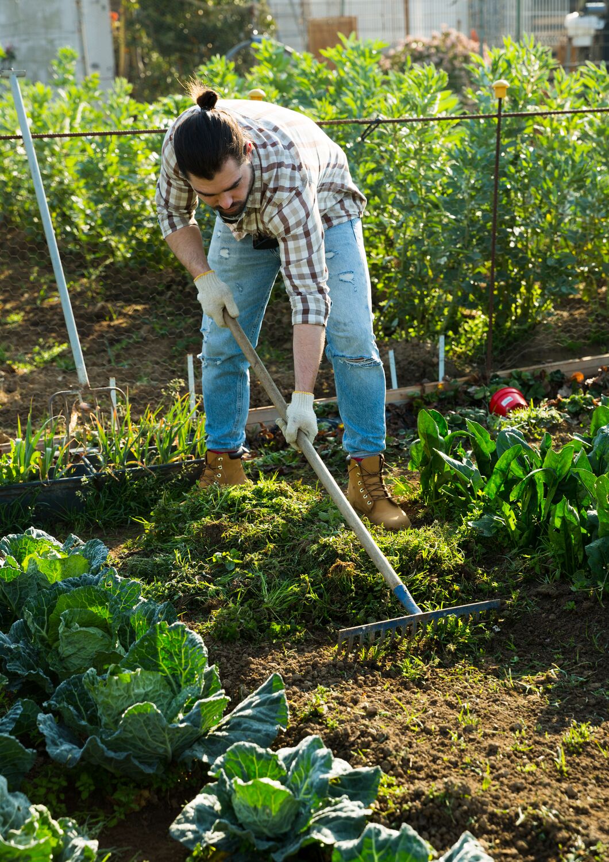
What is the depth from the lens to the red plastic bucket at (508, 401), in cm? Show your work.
Edges: (489, 408), (523, 395)
Actual span across the line of sight ≈ 18.8 cm
Span in pixels = sqrt((523 - 489)^2 + (408 - 395)^2) = 36 px
Focal length ≈ 830 px
Depth = focal length * actual span / span in pixels = 830 * 18.8 / 36 = 433.4 cm
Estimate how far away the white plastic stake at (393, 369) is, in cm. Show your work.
Edges: (390, 349), (395, 389)
Actual span across the line of sight ≈ 22.1 cm
Span in pixels = sqrt((395 - 390)^2 + (389 - 349)^2) = 40 px
Depth = focal length * actual span / span in pixels = 830 * 22.1 / 40 = 458.6 cm
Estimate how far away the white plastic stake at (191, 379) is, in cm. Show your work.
Edges: (189, 354), (193, 409)
Actual span across the line of sight ≈ 27.8 cm
Span in pixels = sqrt((193 - 189)^2 + (409 - 354)^2) = 55 px
Depth = focal length * actual span / span in pixels = 830 * 27.8 / 55 = 419.5 cm
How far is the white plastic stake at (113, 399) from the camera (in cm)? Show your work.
Edges: (112, 377), (115, 427)
Actual span across the line of sight ≈ 21.8 cm
Span in pixels = sqrt((115 - 112)^2 + (427 - 377)^2) = 50 px
Depth = focal length * actual span / span in pixels = 830 * 21.8 / 50 = 361.9 cm
